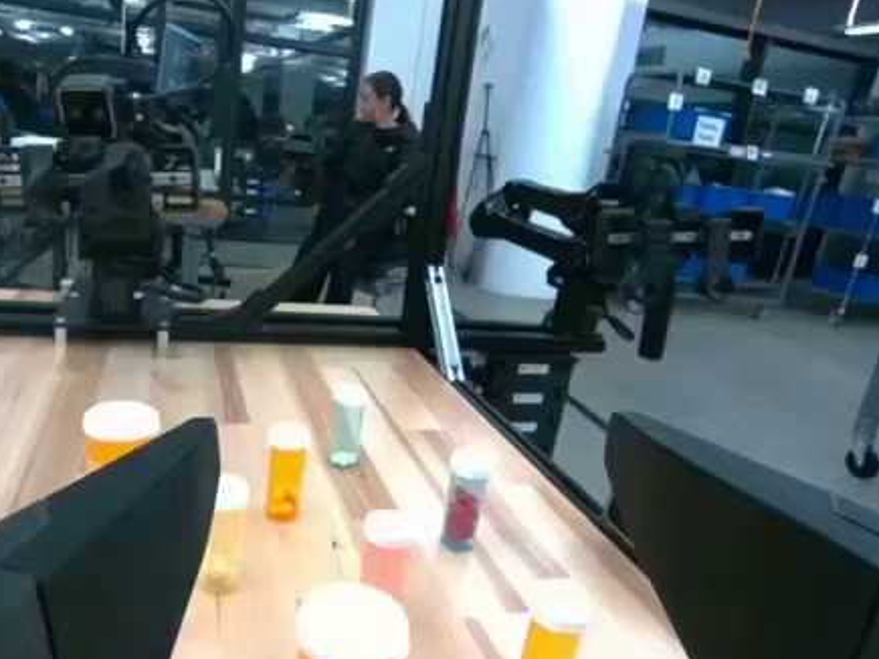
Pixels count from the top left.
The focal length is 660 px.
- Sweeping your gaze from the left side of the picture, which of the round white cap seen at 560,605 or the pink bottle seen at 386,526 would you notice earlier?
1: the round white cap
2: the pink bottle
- 2: the pink bottle
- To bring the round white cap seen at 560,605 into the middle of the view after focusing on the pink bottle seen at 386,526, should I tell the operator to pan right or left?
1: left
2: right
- 2: right
